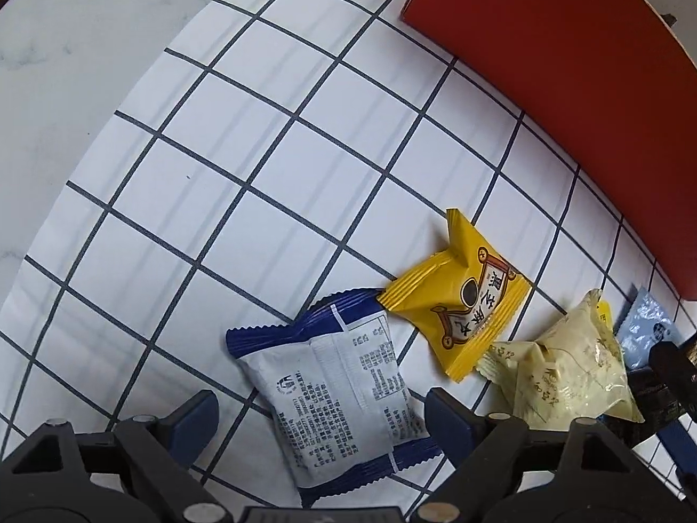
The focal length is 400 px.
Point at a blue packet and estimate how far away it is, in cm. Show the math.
Pixel: (348, 428)
Endpoints: (274, 416), (398, 370)
Span in pixels = √((398 − 274)² + (416 − 370)²) = 132 px
Physical span ≈ 5.1 cm
Distance = focal length × physical span / span in pixels = 400 × 5.1 / 132 = 15.5 cm
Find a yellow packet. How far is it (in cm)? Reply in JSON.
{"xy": [461, 298], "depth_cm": 14.6}
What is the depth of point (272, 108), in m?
0.158
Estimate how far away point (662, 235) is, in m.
0.174
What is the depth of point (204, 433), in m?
0.126
